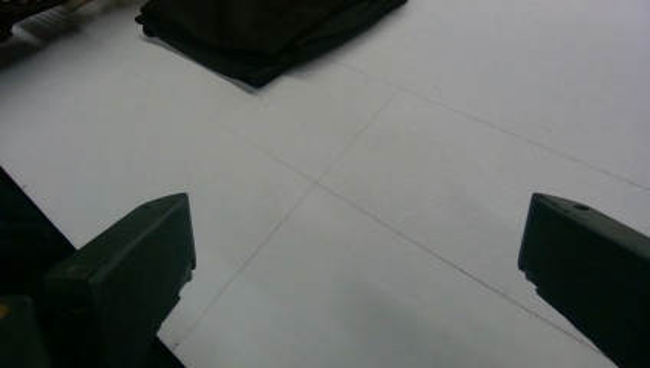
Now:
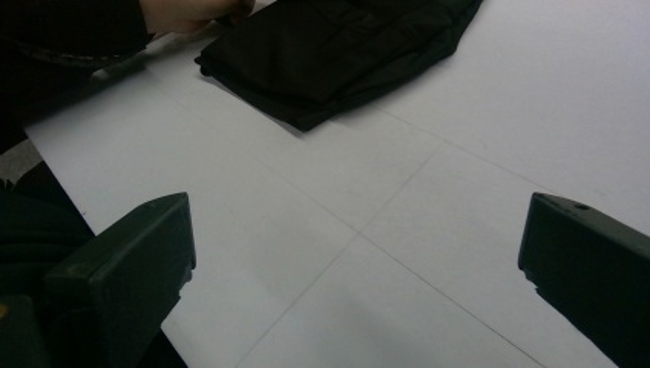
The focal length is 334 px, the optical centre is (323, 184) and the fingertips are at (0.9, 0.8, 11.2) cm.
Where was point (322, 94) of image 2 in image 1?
[274, 48]
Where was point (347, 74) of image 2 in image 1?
[298, 25]
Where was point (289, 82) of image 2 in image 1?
[239, 36]
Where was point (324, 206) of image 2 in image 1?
[280, 159]
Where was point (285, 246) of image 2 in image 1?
[243, 201]
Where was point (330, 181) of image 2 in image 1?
[285, 135]
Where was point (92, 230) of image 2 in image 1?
[35, 203]
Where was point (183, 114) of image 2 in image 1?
[127, 77]
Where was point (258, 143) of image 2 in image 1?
[210, 102]
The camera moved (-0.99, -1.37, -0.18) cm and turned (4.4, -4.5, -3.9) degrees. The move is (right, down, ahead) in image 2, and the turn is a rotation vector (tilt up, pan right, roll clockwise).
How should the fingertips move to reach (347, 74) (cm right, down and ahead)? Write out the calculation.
Match in image 1: (298, 25)
Lens distortion: small
With the camera's turn undone = (298, 25) rotated by (-4.4, 4.5, 3.9) degrees = (334, 55)
Parallax in y = 55 - 74 = -19 px
Pixels from centre = 55 - 184 = -129 px
Depth = (focal length · move down - pixels from centre · move ahead) / parallax = (334 · (-1.37) - (-129) · (-0.18)) / (-19) = (-457.58 - 23.22) / (-19) = -480.8 / (-19) = 25.3 cm
Right of the camera = (x - centre x) · depth / focal length = (347 - 323) · 25.3 / 334 = 1.8 cm
Down from the camera = (y - centre y) · depth / focal length = (74 - 184) · 25.3 / 334 = -8.3 cm
Offset = (right, down, depth) - fingertips = (1.8, -8.3, 25.3) - (0.9, 0.8, 11.2) = (0.9, -9.1, 14.1) cm
Is that point where the fingertips would close? no
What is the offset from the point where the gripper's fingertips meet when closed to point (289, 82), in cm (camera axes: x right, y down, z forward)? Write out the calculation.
Match in image 1: (239, 36)
Lens distortion: small
With the camera's turn undone = (239, 36) rotated by (-4.4, 4.5, 3.9) degrees = (277, 63)
Parallax in y = 63 - 82 = -19 px
Pixels from centre = 63 - 184 = -121 px
Depth = (focal length · move down - pixels from centre · move ahead) / parallax = (334 · (-1.37) - (-121) · (-0.18)) / (-19) = (-457.58 - 21.78) / (-19) = -479.36 / (-19) = 25.2 cm
Right of the camera = (x - centre x) · depth / focal length = (289 - 323) · 25.2 / 334 = -2.6 cm
Down from the camera = (y - centre y) · depth / focal length = (82 - 184) · 25.2 / 334 = -7.7 cm
Offset = (right, down, depth) - fingertips = (-2.6, -7.7, 25.2) - (0.9, 0.8, 11.2) = (-3.5, -8.5, 14.0) cm
Is that point where the fingertips would close? no
